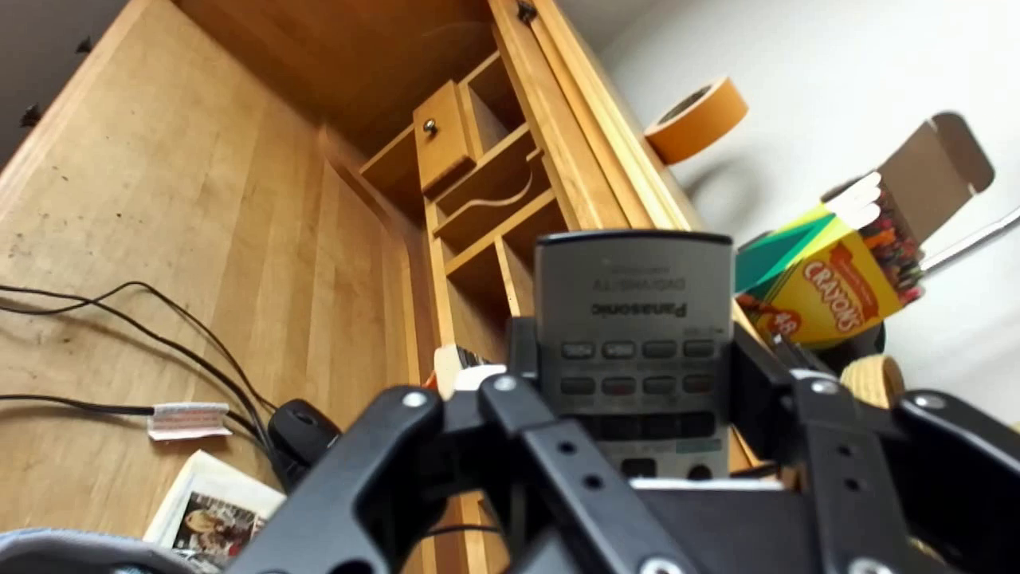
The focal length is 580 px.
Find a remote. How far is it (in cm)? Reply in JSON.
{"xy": [634, 311], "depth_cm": 14.6}
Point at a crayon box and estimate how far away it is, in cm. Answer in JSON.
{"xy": [829, 288], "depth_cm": 38.5}
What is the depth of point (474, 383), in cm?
13.6
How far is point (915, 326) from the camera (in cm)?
53.2
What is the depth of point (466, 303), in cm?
67.7
